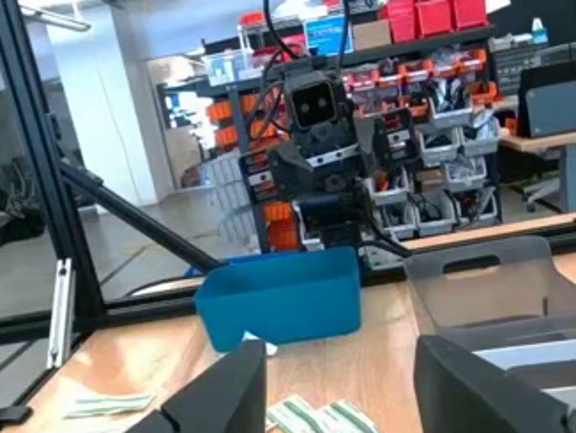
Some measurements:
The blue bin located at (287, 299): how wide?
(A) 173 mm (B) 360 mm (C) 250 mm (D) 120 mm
(A)

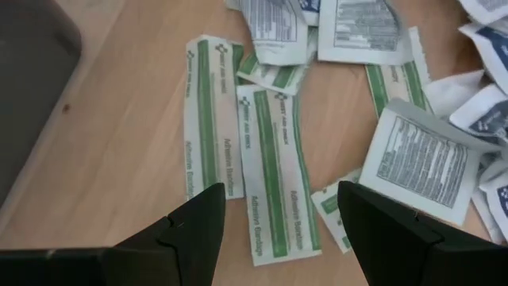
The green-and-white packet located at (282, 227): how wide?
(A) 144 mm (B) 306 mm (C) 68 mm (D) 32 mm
(D)

